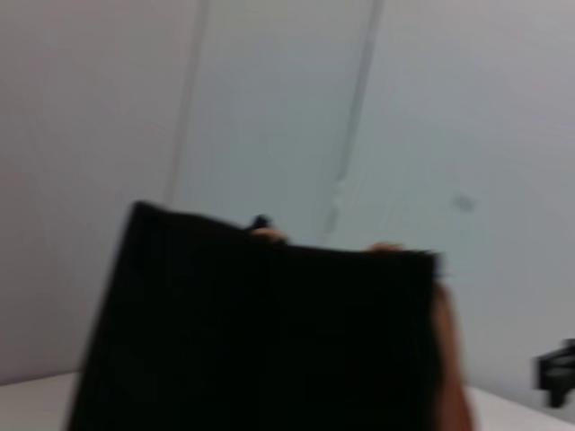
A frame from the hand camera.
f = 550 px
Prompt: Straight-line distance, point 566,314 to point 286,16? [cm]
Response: Just about 55.1 cm.

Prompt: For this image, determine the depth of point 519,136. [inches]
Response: 31.9 in.

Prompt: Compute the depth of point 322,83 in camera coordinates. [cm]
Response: Looks like 81.3 cm.

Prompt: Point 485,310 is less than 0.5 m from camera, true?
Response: Nope.

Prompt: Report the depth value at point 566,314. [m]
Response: Roughly 0.759 m.

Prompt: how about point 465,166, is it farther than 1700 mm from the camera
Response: Nope.

